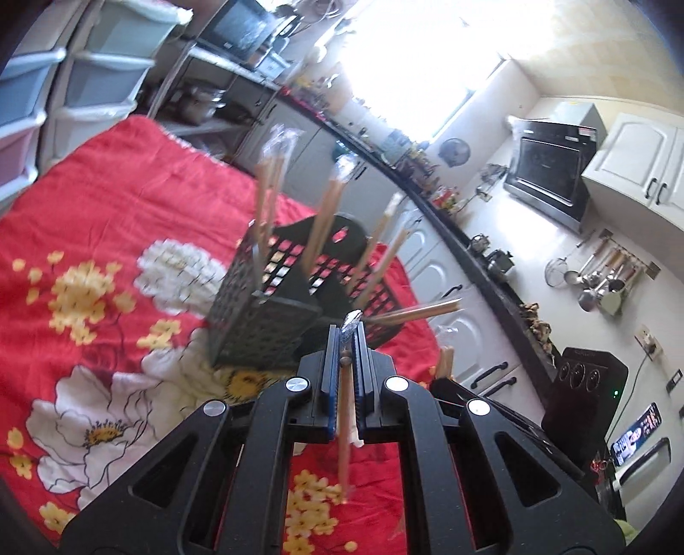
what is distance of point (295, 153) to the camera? Around 71 inches.
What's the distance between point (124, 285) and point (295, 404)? Around 9 inches.
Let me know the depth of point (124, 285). Around 8 inches.
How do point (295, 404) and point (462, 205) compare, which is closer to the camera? Point (295, 404).
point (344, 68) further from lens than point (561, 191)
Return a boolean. True
